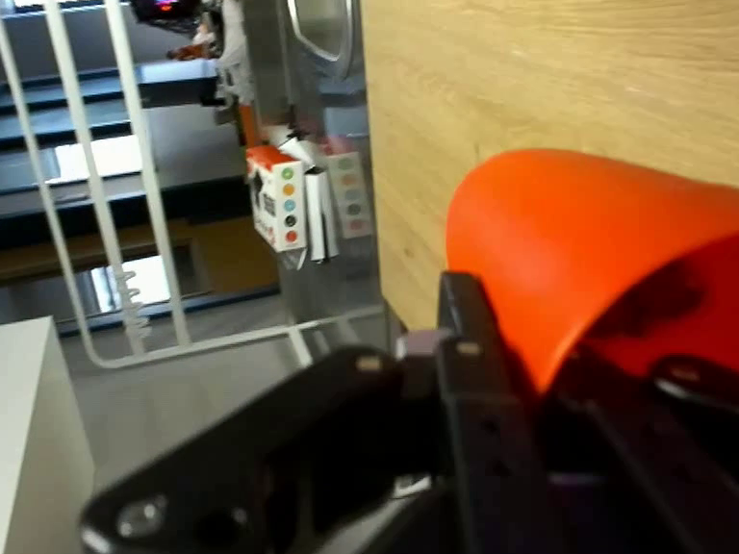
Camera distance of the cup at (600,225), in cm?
around 13.1 cm

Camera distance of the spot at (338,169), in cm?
around 107.5 cm

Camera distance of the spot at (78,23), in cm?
around 402.6 cm

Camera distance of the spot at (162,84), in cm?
around 375.5 cm

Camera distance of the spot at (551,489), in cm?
around 9.0 cm

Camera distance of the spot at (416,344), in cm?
around 13.8 cm

